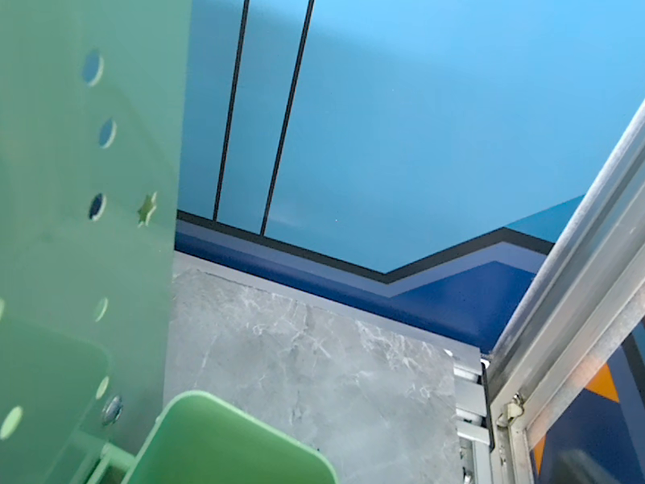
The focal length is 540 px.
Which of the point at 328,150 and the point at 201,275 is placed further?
the point at 201,275

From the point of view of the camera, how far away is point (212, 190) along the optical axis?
0.371m

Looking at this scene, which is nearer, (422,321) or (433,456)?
(433,456)

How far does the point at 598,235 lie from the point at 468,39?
125mm

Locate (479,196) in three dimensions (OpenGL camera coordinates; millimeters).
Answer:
(95, 28, -343)

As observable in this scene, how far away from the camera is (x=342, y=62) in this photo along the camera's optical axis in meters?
0.301

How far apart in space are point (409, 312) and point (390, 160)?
120 millimetres

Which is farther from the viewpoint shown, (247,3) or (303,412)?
(303,412)

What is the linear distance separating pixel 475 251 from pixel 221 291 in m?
0.169

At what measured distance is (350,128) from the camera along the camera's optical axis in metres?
0.325

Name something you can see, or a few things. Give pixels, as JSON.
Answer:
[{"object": "small green tub", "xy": [242, 480]}]

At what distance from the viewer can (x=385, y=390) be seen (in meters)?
0.345

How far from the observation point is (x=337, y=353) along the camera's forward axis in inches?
13.95

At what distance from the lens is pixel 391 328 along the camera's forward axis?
1.256ft

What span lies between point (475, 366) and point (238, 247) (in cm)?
18.2

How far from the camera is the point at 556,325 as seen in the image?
34.9 centimetres

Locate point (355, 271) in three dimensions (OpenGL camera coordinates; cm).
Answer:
(2.1, -1.8, -39.4)

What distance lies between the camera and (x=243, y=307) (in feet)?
1.175
